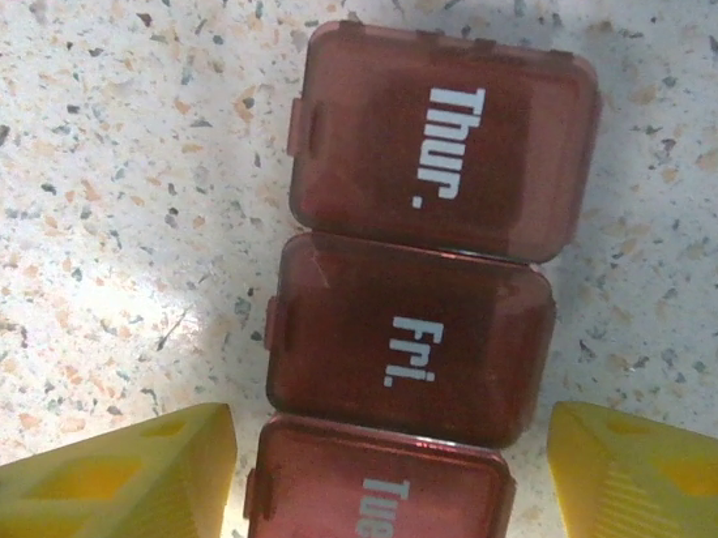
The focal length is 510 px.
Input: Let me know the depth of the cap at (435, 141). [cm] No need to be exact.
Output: 7
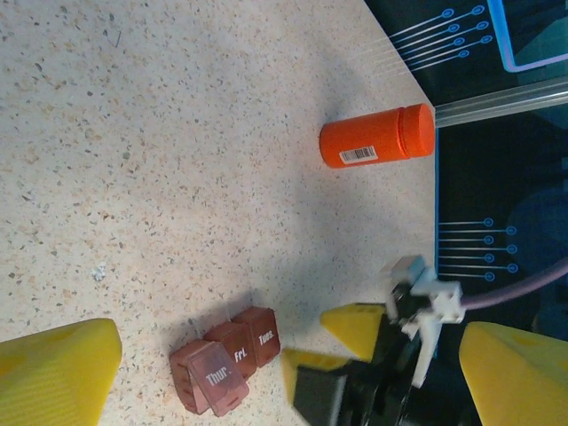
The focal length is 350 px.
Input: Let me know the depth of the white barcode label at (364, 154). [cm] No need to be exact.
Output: 35
